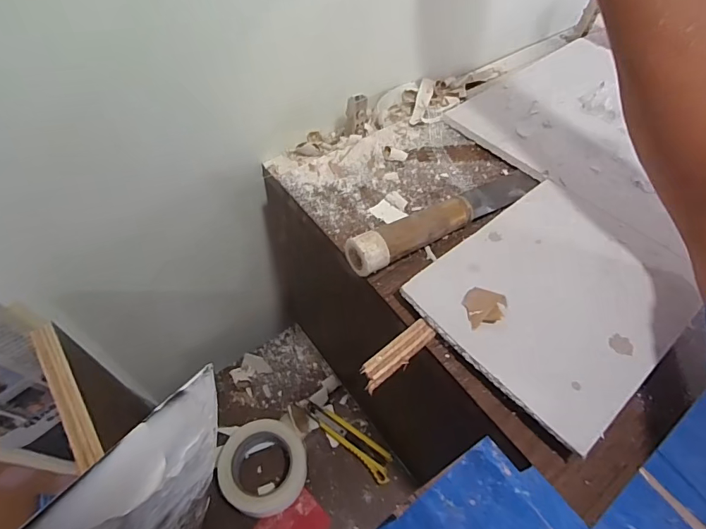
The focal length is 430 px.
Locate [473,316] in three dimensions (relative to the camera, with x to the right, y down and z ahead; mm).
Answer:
(96, 41, 342)

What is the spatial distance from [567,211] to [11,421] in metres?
0.680

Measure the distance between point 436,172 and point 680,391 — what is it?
29.0cm

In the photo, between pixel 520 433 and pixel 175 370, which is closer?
pixel 520 433

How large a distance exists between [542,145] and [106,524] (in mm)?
499

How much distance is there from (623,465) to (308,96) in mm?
439

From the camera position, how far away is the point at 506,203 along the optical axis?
0.427m

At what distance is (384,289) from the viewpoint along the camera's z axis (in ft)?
1.235

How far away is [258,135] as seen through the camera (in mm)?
469

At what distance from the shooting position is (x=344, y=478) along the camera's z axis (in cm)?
62.0

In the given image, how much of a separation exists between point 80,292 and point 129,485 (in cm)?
34.8

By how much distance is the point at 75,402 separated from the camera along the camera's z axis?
1.197 ft

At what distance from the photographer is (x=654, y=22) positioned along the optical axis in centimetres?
28.5

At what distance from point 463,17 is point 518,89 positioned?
117 mm

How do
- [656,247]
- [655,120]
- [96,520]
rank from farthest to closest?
[656,247] > [655,120] > [96,520]

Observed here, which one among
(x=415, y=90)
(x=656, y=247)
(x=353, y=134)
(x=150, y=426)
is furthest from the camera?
(x=415, y=90)

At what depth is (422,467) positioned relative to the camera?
63.1 cm

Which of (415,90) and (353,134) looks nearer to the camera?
(353,134)

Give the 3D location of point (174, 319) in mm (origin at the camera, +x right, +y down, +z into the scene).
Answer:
(-252, 78, 599)

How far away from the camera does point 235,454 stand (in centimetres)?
59.0

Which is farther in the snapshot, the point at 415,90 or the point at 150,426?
the point at 415,90

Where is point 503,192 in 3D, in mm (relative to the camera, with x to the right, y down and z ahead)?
(155, -74, 440)

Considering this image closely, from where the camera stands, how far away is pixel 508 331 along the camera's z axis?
0.337 m
